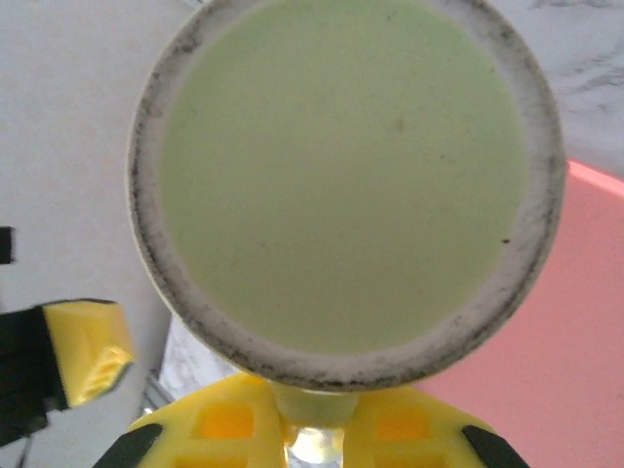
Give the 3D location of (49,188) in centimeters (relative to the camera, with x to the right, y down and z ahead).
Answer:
(-41.5, -7.7, 60.0)

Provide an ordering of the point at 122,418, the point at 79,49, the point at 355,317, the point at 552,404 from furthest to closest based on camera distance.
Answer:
the point at 122,418 → the point at 79,49 → the point at 552,404 → the point at 355,317

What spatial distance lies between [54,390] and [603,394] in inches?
12.95

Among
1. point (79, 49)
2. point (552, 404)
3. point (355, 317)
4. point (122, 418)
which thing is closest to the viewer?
point (355, 317)

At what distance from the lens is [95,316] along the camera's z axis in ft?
0.63

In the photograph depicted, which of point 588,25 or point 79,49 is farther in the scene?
point 79,49

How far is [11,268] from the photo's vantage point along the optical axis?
1.899 feet

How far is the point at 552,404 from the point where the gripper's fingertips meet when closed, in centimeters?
24.1

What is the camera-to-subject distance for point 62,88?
599 mm

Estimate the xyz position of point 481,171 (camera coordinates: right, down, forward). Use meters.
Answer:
(0.023, -0.009, 0.052)

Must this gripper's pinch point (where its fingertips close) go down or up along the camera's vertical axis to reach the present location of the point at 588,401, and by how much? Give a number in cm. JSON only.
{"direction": "down", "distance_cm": 6.8}

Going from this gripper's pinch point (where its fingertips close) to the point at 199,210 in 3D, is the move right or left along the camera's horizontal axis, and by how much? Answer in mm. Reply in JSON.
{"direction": "left", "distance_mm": 16}

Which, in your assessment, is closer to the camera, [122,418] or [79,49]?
[79,49]

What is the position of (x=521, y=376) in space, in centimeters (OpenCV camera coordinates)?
(15.0, 10.0, 27.2)

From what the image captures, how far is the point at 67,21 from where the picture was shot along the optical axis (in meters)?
0.59

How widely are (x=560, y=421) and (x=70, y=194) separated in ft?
2.28

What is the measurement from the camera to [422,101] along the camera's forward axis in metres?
0.05

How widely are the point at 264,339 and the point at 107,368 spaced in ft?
0.60

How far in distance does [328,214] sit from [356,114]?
0.047 ft

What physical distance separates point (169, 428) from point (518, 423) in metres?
0.28

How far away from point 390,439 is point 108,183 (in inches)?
27.91

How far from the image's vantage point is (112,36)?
25.11 inches

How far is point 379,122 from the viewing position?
5.3cm

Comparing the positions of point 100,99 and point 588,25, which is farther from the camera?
point 100,99

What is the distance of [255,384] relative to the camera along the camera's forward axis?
78 millimetres

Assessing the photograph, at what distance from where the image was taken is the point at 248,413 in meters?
0.07

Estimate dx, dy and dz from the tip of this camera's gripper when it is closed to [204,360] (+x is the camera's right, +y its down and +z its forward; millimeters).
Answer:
(-170, 157, 508)
